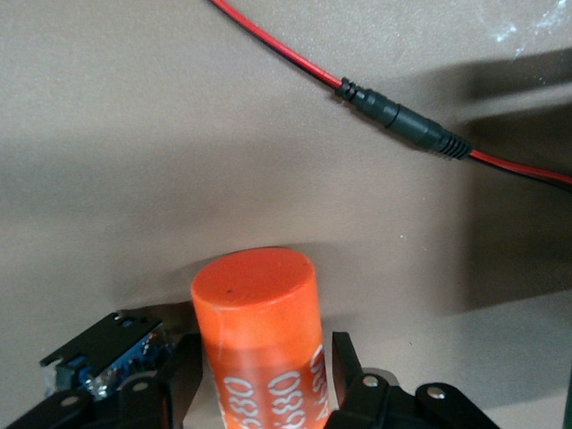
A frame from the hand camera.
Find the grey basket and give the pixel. I don't see any grey basket in this image.
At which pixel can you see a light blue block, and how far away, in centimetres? I can't answer that: there isn't a light blue block in the photo.
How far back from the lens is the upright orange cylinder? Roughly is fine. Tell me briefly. 11 centimeters, roughly.
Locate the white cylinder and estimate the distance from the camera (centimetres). There isn't a white cylinder in this view.
